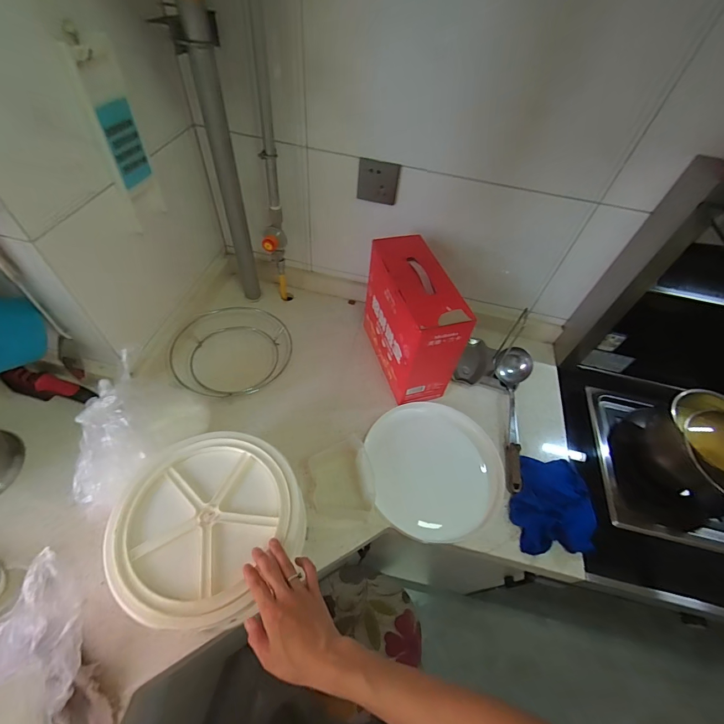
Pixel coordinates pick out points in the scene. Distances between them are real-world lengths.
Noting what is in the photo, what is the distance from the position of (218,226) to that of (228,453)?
65.8 centimetres

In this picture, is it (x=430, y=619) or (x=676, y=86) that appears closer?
(x=676, y=86)

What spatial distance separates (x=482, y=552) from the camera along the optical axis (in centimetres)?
65.6

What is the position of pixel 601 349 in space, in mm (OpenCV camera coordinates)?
(577, -30, 859)

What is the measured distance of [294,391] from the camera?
838mm

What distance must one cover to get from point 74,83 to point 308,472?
0.71 metres

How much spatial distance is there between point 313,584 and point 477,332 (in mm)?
835

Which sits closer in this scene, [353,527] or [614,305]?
[353,527]

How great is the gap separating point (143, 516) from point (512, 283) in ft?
3.09

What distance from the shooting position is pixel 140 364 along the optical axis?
763 mm

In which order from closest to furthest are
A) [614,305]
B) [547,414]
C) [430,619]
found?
1. [614,305]
2. [547,414]
3. [430,619]

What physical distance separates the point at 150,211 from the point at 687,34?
0.94 metres

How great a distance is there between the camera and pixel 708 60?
21.36 inches

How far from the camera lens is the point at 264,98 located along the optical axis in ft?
2.12

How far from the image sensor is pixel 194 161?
2.722 ft

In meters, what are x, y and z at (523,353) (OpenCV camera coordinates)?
(0.387, -0.019, 0.859)

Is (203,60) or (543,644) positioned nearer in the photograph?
(203,60)

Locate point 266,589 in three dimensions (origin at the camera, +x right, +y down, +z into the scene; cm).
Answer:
(-12.0, 28.7, 45.1)

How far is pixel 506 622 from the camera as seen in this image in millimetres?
1454

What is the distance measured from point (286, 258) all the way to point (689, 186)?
2.772ft

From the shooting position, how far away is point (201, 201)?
0.90 meters

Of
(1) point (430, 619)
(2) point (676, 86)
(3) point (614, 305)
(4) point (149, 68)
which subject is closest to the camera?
(2) point (676, 86)

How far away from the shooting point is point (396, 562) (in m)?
1.31
